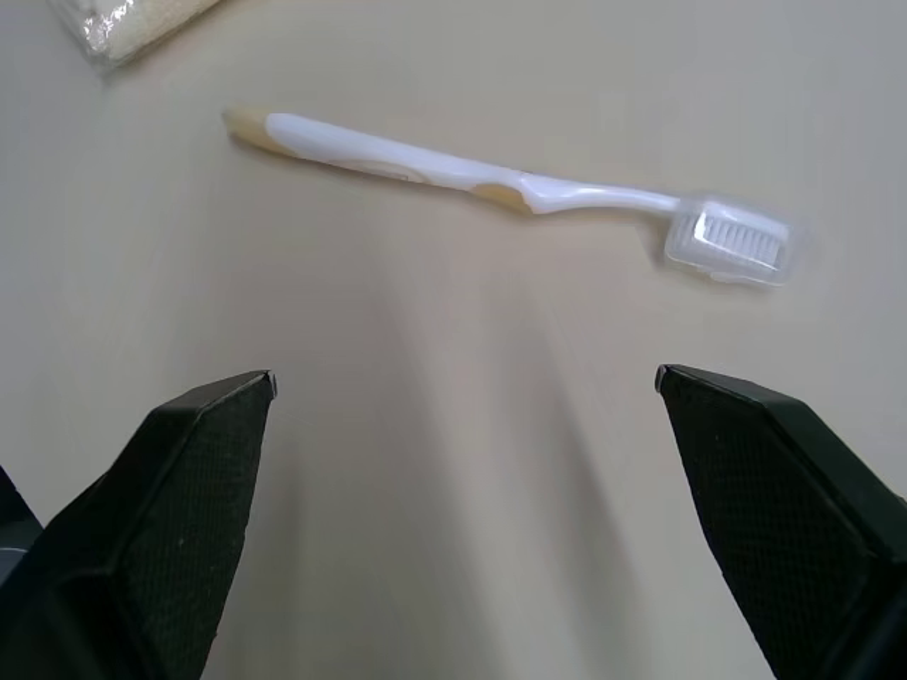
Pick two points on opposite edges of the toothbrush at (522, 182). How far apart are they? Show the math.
True size ≈ 15.9 cm
Edge pixels: (283, 113), (791, 260)
Apparent size = √((791 − 283)² + (260 − 113)²) = 529 px
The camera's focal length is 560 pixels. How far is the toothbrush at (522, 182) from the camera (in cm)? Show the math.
Depth = focal length × true size / apparent size = 560 × 15.9 / 529 = 16.8 cm
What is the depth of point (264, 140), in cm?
17.6
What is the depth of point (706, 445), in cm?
8.7
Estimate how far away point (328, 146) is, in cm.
17.1
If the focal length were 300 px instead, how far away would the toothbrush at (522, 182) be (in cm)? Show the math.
Depth = focal length × true size / apparent size = 300 × 15.9 / 529 = 9.0 cm
